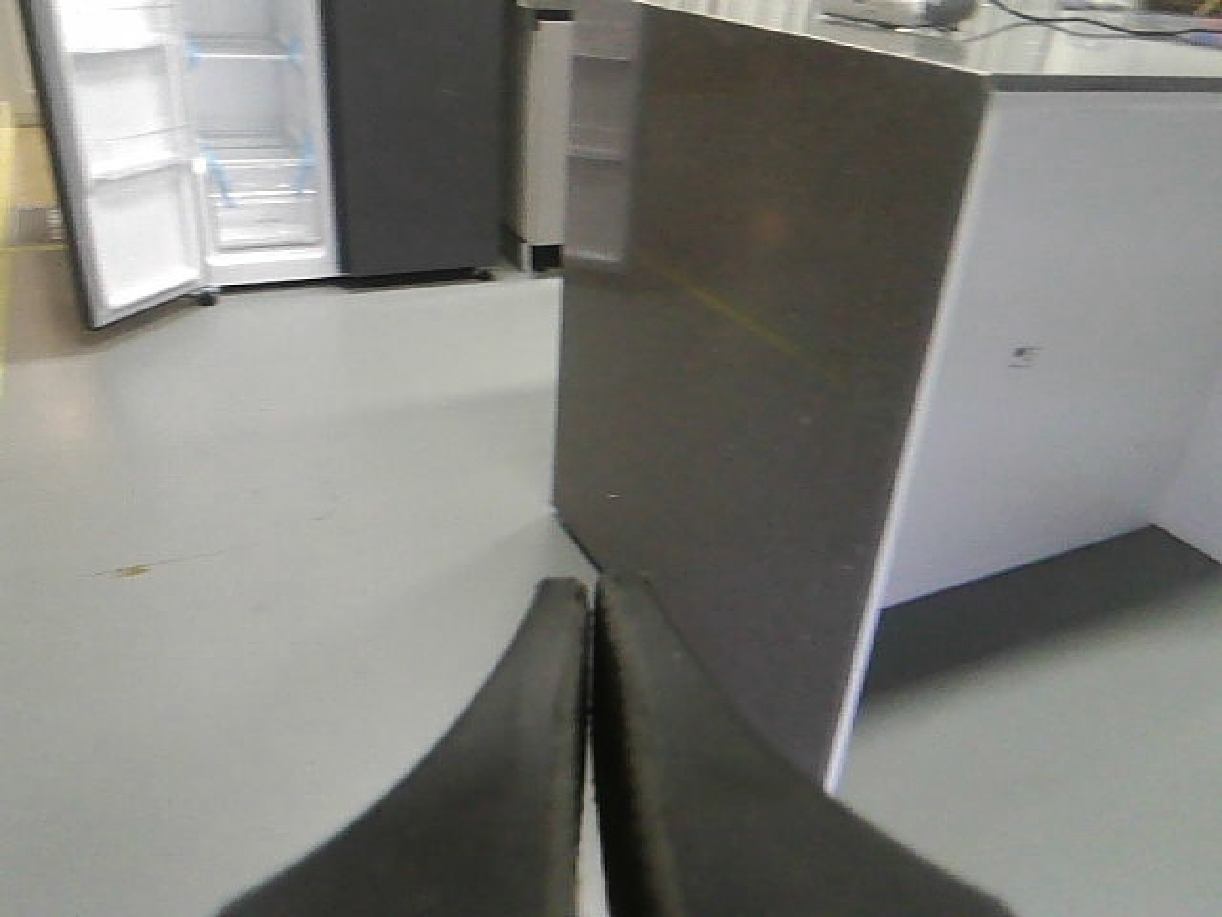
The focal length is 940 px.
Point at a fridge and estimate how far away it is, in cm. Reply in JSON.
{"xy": [184, 106], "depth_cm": 232.2}
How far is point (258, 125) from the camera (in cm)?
294.9
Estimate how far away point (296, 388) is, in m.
2.182
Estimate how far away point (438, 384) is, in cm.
223.7
